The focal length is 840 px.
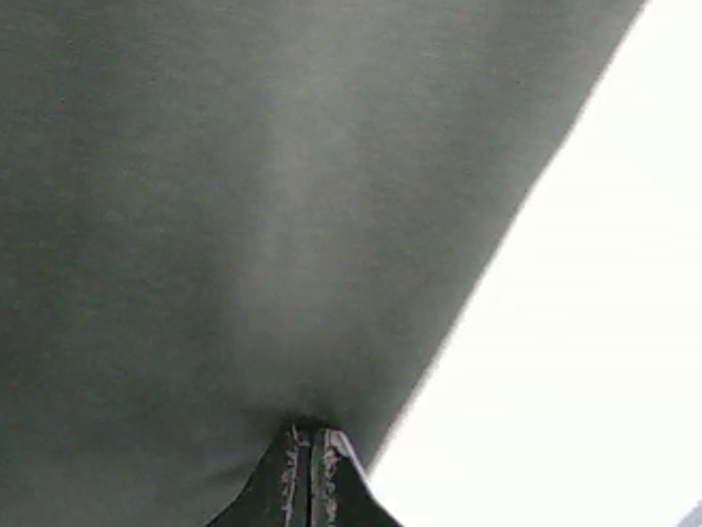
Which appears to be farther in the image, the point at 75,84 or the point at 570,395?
the point at 570,395

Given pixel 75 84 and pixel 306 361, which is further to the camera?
pixel 306 361

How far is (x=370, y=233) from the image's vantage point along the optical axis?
4.97 inches

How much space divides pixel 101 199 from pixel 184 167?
0.011 m

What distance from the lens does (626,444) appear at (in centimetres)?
21.4

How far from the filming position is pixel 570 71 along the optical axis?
0.392 ft

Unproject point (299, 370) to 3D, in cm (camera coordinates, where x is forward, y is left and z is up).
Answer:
(14.1, 0.9, -1.8)

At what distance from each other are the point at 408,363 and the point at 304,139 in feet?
0.183

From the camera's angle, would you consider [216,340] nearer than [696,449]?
Yes

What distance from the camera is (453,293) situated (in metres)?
0.143

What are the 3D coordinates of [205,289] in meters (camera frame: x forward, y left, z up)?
(0.121, 0.021, -0.004)

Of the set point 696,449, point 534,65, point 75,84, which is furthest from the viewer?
point 696,449

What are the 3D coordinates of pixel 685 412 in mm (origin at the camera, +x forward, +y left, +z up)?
(213, -85, -38)

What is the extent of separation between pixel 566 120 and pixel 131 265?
0.066 metres

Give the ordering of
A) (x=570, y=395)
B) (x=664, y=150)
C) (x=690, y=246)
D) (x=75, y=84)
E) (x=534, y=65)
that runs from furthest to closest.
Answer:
1. (x=570, y=395)
2. (x=690, y=246)
3. (x=664, y=150)
4. (x=534, y=65)
5. (x=75, y=84)

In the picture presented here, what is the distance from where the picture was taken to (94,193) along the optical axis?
0.104 metres

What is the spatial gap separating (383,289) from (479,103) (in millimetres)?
34

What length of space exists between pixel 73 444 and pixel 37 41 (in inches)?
2.69

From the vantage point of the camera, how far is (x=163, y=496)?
14.7cm

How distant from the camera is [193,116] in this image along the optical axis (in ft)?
0.337

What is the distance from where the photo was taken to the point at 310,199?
0.118 m

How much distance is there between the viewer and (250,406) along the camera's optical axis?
0.142 meters

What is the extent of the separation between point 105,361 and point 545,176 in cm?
7.3
